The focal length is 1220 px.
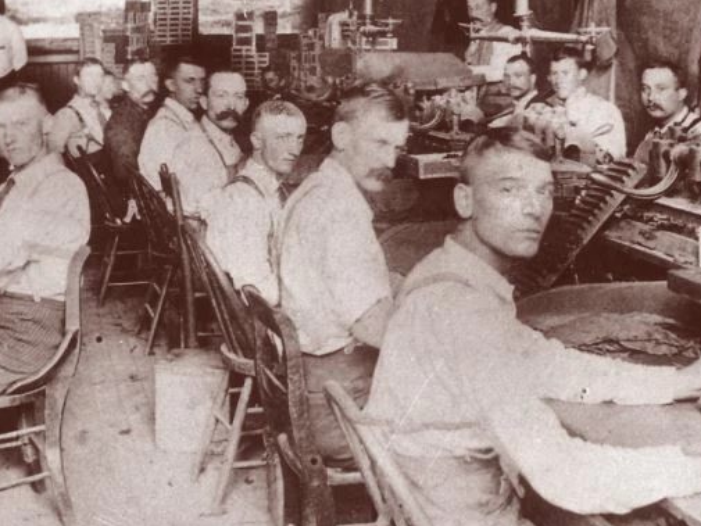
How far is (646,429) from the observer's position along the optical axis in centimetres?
209

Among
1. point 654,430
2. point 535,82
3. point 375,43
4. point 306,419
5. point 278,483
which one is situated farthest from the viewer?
point 375,43

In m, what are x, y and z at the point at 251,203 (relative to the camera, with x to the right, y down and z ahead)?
(-0.34, -0.21, 4.22)

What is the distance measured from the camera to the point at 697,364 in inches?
88.4

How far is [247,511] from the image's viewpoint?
3737 mm

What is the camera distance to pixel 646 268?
11.5 ft

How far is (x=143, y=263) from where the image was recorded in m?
6.76

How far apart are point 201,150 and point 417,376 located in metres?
3.82

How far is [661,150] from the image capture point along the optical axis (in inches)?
121

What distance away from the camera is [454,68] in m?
5.57

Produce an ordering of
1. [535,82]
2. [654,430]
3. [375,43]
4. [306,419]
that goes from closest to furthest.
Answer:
[654,430] < [306,419] < [535,82] < [375,43]

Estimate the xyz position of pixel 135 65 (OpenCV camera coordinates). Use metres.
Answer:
(-1.13, -1.04, 6.39)

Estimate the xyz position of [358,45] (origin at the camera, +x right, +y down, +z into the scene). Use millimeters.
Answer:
(40, -1049, 5845)

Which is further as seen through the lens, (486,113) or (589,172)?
(486,113)

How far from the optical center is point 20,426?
4094 millimetres

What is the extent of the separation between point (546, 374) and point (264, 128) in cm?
212

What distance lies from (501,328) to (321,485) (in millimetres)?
880

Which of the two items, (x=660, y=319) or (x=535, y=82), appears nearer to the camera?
(x=660, y=319)

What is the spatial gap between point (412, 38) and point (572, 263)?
10.7 feet

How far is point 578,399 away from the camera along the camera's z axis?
7.41 feet

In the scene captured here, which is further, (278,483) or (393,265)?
(393,265)

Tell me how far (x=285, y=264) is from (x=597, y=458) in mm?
1677

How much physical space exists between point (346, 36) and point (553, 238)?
2.92 metres
